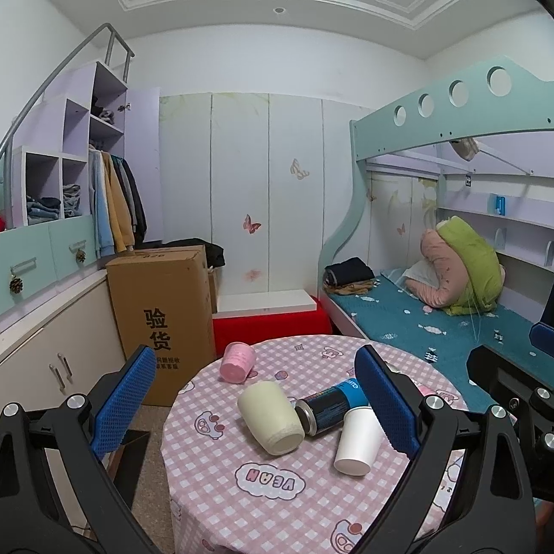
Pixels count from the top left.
To get to the spot where the small pink cup at pixel x=239, y=358 is, the blue-black can at pixel x=322, y=410 should go, by the camera's axes, 12.7 cm left, 3.4 cm up and 15.4 cm forward.
The side of the image the white paper cup at pixel x=362, y=435 must move toward to reach the small pink cup at pixel x=239, y=358 is the left.
toward the small pink cup at pixel x=239, y=358, the camera-relative depth direction for the white paper cup at pixel x=362, y=435: farther
